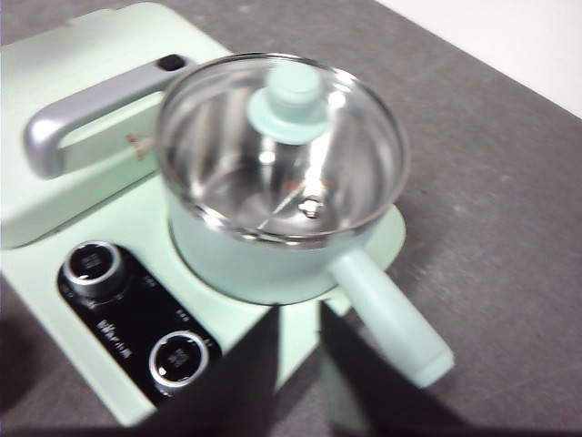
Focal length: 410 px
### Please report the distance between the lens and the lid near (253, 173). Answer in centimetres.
approx. 30.3 centimeters

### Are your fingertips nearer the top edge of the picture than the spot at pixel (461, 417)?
yes

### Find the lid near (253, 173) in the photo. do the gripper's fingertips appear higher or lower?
lower

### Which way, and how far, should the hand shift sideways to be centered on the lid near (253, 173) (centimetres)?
3.4 centimeters left

